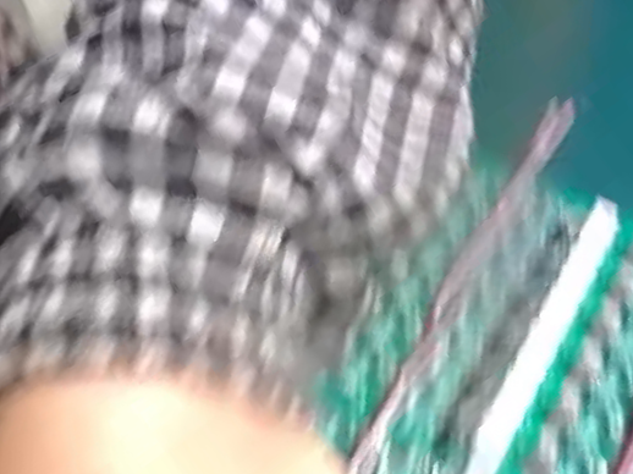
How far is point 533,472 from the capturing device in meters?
0.226

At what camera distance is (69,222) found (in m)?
0.170

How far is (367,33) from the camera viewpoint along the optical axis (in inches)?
9.79

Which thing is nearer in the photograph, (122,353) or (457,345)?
(122,353)

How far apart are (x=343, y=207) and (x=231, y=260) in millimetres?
36

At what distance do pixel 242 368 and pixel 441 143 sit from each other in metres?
0.101

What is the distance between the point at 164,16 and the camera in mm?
217

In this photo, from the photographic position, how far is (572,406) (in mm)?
237

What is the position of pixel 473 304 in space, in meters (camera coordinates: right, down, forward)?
(0.047, 0.020, 0.258)

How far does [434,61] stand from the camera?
0.816 feet

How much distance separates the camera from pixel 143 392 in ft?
0.489

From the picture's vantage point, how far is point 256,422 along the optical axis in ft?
0.529

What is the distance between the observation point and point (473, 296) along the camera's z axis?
0.851 feet

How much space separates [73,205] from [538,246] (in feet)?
0.511

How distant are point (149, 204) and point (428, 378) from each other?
0.359 feet

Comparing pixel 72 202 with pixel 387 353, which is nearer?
pixel 72 202

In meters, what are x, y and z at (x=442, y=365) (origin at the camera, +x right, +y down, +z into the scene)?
(0.037, 0.037, 0.248)

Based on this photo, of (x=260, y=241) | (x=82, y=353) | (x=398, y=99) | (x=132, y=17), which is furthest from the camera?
(x=398, y=99)

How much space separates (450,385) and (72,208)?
0.123 metres

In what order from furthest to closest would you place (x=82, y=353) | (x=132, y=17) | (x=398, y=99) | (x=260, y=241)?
(x=398, y=99), (x=132, y=17), (x=260, y=241), (x=82, y=353)

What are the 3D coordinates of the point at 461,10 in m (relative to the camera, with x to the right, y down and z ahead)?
(0.048, -0.075, 0.284)

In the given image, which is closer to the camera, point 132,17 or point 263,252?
point 263,252
